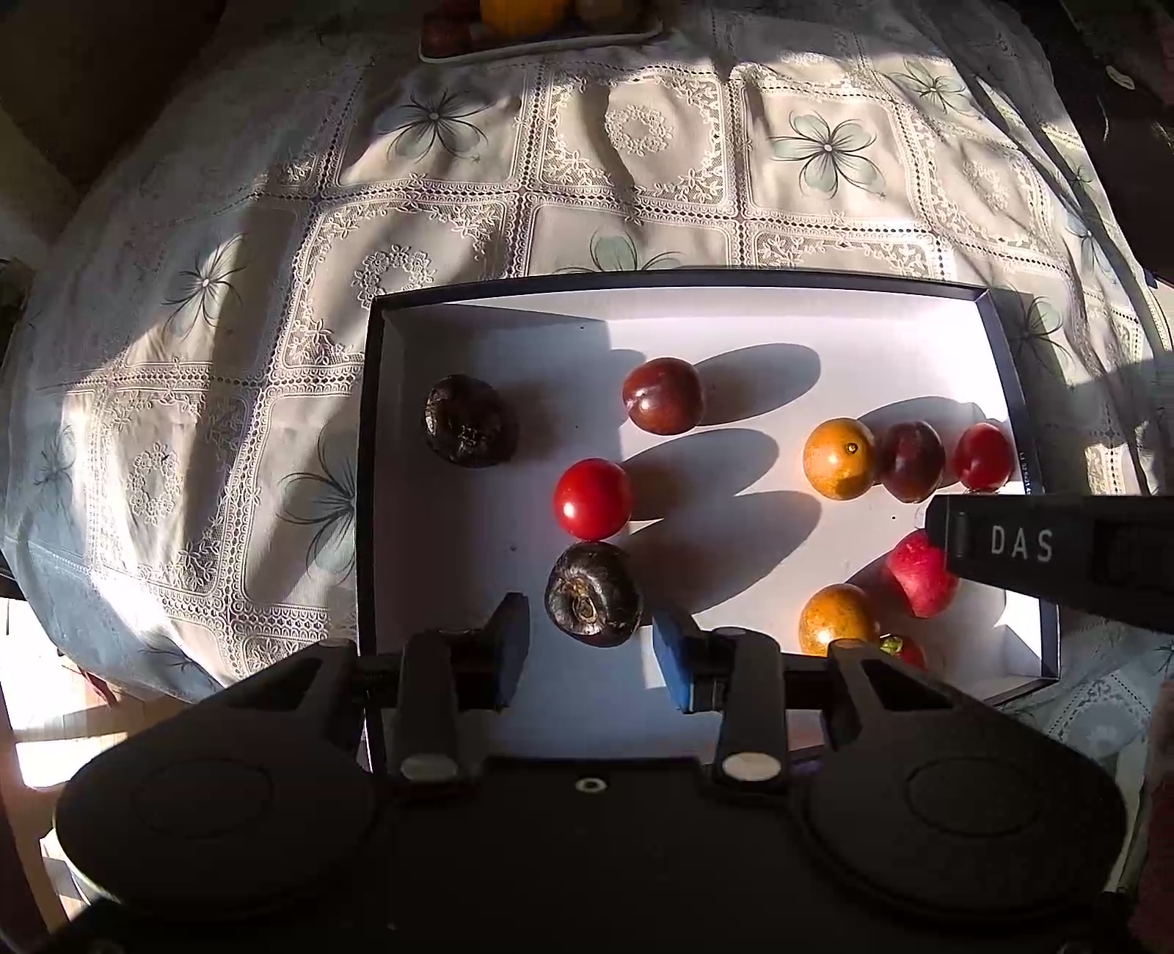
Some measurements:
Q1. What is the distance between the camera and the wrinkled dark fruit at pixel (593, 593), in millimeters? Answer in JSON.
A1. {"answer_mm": 212}

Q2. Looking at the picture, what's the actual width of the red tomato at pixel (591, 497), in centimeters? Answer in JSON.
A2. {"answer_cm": 3.4}

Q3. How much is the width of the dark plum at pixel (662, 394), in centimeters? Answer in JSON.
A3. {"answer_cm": 3.4}

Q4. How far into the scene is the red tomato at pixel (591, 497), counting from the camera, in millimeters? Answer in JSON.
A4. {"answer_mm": 223}

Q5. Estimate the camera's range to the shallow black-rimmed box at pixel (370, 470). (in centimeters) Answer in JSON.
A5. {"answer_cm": 22.3}

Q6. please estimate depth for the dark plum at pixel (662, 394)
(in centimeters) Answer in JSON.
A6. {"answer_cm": 23.1}

